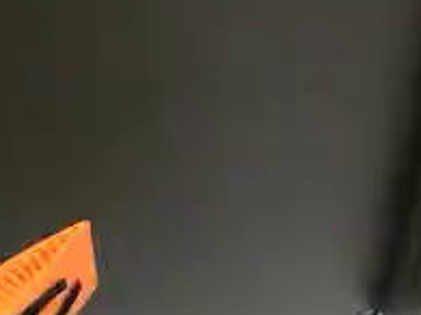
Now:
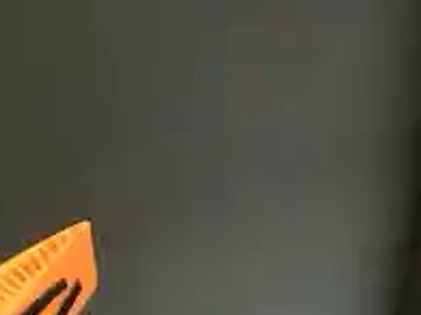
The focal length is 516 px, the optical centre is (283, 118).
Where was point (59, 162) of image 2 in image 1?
out of view
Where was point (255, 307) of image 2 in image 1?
[311, 77]
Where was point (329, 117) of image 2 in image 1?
out of view
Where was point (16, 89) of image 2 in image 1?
out of view
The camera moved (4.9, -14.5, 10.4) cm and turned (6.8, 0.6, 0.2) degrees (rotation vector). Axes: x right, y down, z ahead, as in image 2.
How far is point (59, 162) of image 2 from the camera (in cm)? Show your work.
Match in image 1: out of view, so can't triangulate
Depth ≈ 29.9 cm
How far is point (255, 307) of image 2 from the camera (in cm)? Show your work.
Match in image 1: (311, 77)
Lens distortion: small
Without the rotation = (311, 77) rotated by (-6.8, -0.6, -0.2) degrees = (305, 138)
Disparity in y = 138 - 307 = -169 px
Pixels from centre = 138 - 118 = 20 px
Depth = (focal length * move down - pixels from centre * move ahead) / disparity = (516 * (-14.5) - 20 * 10.4) / (-169) = (-7482 - 208) / (-169) = -7690 / (-169) = 45.5 cm
